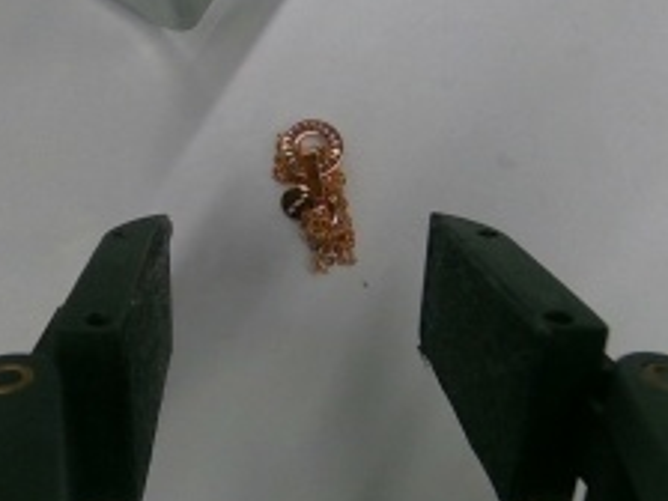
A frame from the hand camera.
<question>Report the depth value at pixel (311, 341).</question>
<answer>13.5 centimeters or so.</answer>
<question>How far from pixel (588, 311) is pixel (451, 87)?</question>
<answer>Around 7.1 centimeters.</answer>
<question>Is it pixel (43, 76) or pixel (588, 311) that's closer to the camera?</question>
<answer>It looks like pixel (588, 311) is nearer.</answer>
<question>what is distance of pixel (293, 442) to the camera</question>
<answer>13.7 centimeters, roughly.</answer>
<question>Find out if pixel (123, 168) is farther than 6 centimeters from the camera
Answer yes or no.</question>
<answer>yes</answer>
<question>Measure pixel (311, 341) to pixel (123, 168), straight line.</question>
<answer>About 5.2 centimeters.</answer>
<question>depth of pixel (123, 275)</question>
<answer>I'd estimate 7.8 centimeters.</answer>
